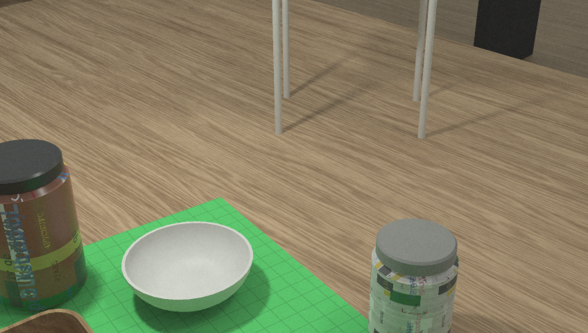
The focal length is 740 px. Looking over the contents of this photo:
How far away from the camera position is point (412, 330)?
622 mm

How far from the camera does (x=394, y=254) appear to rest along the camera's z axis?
0.60 m

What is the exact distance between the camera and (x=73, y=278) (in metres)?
0.70

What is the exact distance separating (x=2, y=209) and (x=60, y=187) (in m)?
0.05

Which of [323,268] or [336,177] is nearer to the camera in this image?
[323,268]

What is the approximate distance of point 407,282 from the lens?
60.0 centimetres

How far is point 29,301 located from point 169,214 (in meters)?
0.20

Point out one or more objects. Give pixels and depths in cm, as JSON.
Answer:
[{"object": "jar", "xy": [412, 278], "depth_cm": 60.0}, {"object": "bowl", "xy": [187, 265], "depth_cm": 75.4}]

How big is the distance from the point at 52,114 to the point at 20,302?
0.46 m

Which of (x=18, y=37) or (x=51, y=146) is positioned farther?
(x=18, y=37)

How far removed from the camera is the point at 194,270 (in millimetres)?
748

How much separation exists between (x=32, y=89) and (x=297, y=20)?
0.54 metres

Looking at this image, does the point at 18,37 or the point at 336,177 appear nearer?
the point at 336,177

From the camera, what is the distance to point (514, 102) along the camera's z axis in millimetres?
1109

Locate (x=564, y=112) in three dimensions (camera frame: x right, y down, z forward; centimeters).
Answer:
(39.7, -8.0, 107.8)

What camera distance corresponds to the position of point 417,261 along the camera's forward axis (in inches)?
23.35

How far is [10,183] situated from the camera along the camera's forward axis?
0.63 metres

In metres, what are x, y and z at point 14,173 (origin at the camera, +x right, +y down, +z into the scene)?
(-0.244, 0.006, 0.640)
